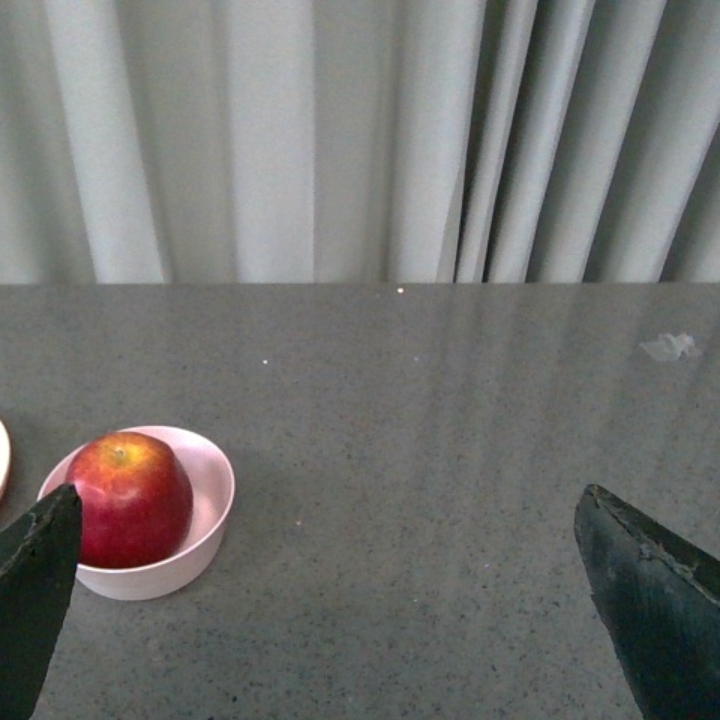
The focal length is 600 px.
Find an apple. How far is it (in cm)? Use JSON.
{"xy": [131, 480], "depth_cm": 33.6}
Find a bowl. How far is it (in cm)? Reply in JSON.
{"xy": [207, 465], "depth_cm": 39.9}
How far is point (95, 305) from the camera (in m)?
0.679
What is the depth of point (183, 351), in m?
0.592
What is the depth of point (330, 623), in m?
0.341
